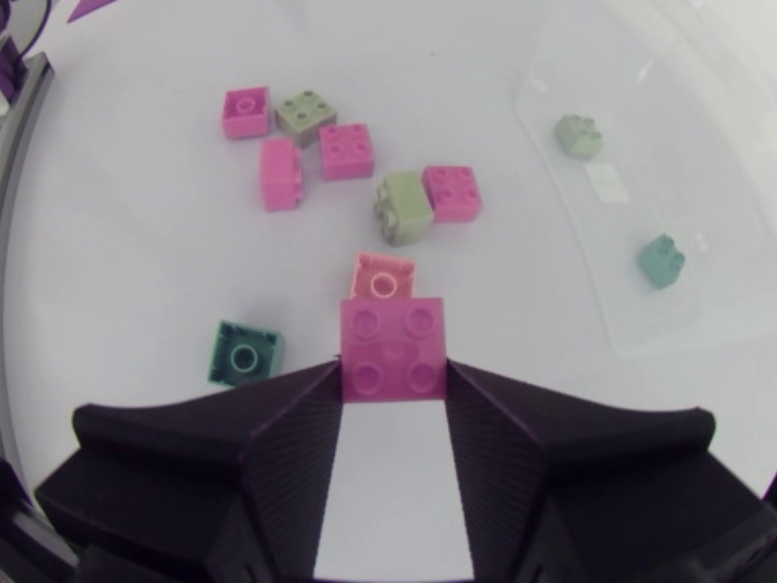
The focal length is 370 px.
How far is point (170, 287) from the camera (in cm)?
18.5
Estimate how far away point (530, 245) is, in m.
0.24
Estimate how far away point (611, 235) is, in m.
0.26
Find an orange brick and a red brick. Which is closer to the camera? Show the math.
Orange brick: at (381, 277), depth ≈ 18.9 cm
Red brick: at (392, 347), depth ≈ 9.9 cm
Depths: 9.9 < 18.9
Answer: red brick
